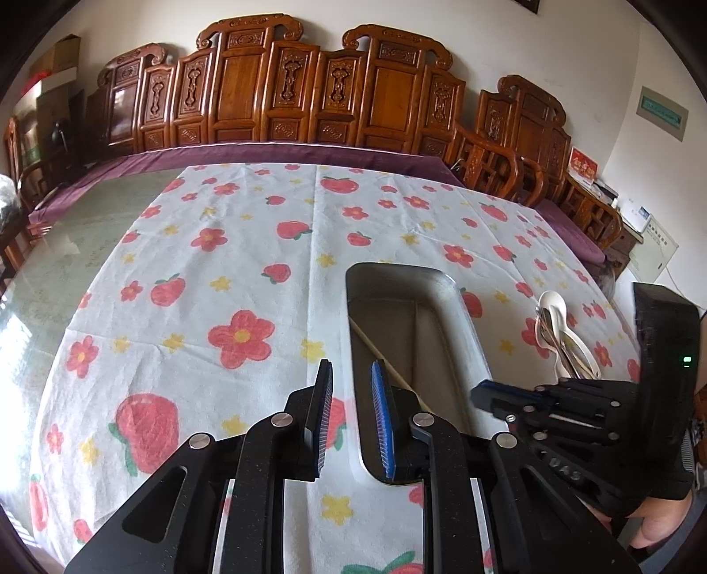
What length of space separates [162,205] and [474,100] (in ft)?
4.693

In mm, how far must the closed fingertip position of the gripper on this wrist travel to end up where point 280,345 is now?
147

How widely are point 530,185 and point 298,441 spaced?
3.720 feet

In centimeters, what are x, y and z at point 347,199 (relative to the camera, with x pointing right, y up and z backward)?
(-0.9, 18.7, -48.0)

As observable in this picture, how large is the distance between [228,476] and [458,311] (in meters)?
0.257

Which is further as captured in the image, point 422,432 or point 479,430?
point 479,430

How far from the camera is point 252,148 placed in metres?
0.935

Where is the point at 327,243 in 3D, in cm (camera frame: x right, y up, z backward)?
(-3.6, 8.2, -37.9)

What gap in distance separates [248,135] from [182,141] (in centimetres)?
35.6

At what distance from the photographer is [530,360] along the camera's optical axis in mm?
293

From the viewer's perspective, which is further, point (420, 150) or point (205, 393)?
point (420, 150)

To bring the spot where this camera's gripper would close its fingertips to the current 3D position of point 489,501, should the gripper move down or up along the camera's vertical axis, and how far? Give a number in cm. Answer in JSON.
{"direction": "down", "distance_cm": 2.4}

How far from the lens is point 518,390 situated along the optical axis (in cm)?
15.9

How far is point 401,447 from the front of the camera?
76mm

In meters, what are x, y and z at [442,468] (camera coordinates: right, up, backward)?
(0.024, -0.045, -0.060)

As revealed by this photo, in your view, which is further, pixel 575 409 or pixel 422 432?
pixel 575 409

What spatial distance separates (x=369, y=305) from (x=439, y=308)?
0.083m

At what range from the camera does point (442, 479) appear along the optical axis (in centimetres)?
5.6

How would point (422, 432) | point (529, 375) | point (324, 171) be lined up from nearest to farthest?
point (422, 432), point (529, 375), point (324, 171)

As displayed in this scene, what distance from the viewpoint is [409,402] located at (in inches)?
3.84

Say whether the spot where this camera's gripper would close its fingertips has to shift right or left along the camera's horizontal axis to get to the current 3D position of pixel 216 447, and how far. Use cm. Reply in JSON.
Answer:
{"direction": "left", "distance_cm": 4.2}

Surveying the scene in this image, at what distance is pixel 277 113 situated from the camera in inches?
38.27

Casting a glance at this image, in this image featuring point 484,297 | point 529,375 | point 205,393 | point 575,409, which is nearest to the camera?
point 575,409

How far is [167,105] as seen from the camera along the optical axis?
0.829m

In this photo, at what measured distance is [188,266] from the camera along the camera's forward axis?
309 millimetres

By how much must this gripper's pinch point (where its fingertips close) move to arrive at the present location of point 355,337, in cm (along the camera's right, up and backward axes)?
(0.3, -0.3, -14.8)

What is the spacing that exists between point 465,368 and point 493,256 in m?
0.279
